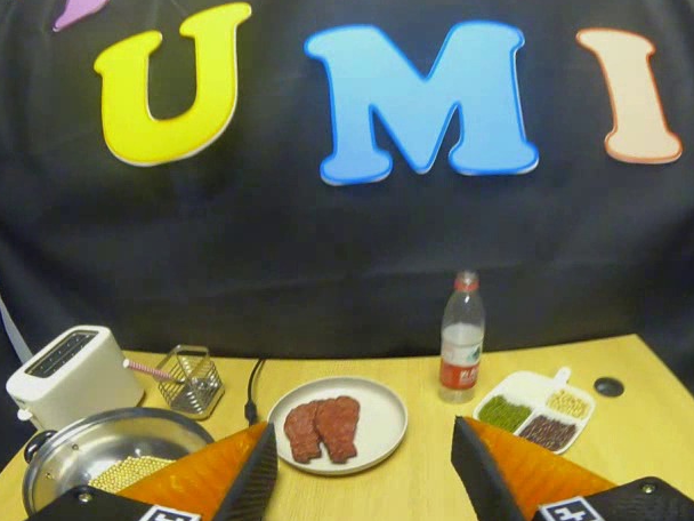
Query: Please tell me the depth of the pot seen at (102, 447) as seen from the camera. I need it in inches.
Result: 14.0
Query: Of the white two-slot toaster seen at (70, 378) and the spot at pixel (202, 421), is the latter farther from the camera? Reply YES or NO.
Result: YES
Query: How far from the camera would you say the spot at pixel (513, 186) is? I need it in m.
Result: 0.526
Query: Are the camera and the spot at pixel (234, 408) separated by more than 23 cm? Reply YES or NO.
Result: YES
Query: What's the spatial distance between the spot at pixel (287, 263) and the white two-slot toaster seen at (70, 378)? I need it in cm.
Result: 41.1
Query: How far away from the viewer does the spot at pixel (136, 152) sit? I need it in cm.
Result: 54.5
